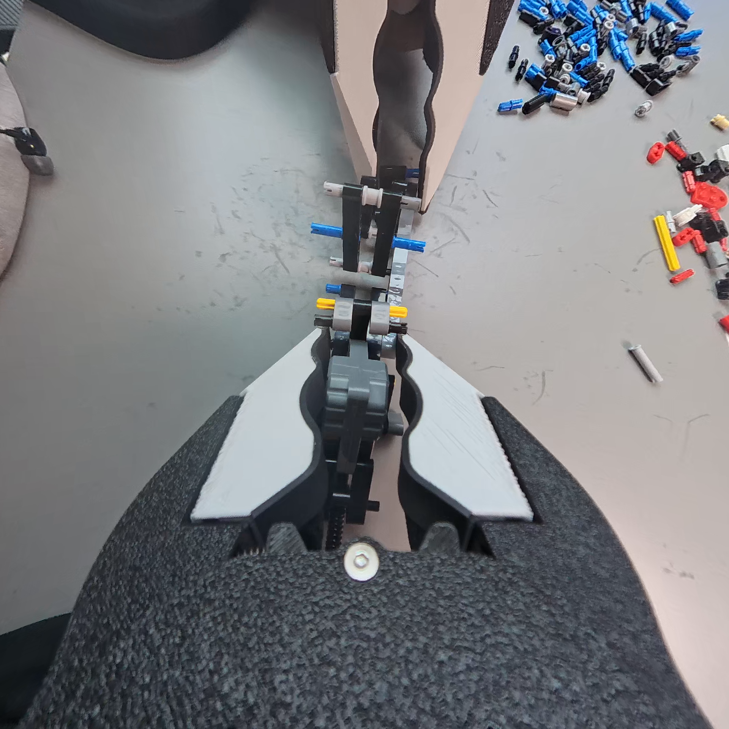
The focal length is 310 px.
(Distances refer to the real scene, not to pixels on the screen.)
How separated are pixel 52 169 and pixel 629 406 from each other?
1.189 feet

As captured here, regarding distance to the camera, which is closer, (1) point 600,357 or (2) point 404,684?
(2) point 404,684

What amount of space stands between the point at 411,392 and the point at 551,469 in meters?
0.043

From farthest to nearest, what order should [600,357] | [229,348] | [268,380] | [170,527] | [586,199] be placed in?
[586,199] > [600,357] > [229,348] > [268,380] > [170,527]

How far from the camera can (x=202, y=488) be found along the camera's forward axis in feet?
0.221

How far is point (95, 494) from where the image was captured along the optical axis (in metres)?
0.145

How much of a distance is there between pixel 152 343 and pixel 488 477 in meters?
0.172

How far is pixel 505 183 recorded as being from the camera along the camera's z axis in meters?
0.205

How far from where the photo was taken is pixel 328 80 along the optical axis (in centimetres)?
20.9

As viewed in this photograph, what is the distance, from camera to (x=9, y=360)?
6.04 inches

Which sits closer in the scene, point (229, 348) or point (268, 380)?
point (268, 380)

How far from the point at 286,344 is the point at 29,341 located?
0.421ft

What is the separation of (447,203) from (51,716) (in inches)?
9.35

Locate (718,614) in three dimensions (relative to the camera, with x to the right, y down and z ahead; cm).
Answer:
(18.6, 13.2, 16.1)

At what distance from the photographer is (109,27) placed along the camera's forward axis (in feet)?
0.618

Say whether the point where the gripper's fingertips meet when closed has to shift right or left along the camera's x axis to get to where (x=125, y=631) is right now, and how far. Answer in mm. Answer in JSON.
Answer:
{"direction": "left", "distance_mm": 37}

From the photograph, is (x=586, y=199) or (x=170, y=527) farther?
(x=586, y=199)

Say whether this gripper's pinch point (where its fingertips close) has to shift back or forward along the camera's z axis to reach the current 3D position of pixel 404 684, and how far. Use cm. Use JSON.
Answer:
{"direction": "back", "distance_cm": 11.3}

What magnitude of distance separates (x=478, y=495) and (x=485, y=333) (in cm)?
13.4

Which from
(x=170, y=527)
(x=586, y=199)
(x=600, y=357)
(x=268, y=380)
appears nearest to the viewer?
(x=170, y=527)

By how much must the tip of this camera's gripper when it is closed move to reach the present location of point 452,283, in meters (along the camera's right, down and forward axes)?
(0.054, -0.035, 0.034)

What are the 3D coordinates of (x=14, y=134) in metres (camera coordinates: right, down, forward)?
(-0.182, -0.120, 0.159)

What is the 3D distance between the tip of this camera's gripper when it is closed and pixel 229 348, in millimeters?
75

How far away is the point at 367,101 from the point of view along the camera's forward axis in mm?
155

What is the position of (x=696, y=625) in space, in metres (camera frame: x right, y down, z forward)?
(0.172, 0.136, 0.159)

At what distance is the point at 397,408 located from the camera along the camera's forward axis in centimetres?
16.8

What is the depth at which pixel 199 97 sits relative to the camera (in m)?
0.196
